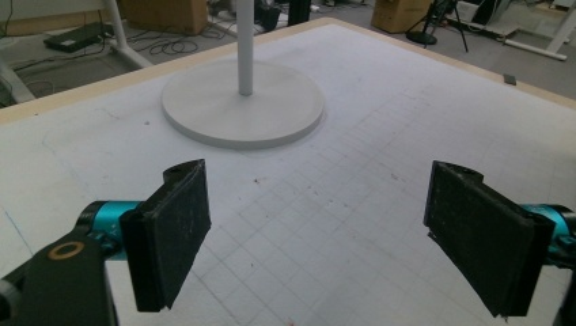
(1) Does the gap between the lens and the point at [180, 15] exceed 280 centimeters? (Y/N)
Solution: N
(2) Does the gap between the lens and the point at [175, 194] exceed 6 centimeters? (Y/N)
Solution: Y
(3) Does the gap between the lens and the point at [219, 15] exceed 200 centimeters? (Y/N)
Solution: Y
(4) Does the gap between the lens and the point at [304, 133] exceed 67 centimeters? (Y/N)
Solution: N
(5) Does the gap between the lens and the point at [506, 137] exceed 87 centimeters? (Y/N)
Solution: N
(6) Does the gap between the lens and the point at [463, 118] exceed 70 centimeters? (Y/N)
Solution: N
